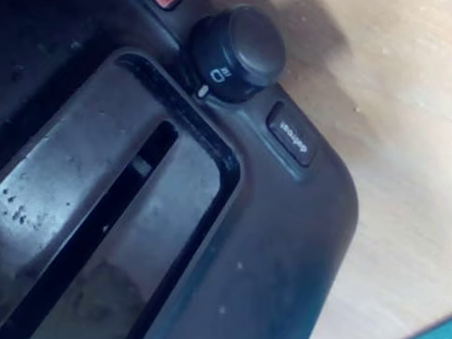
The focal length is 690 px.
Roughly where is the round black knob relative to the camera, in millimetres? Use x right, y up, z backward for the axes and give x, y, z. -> (-20, 46, -276)
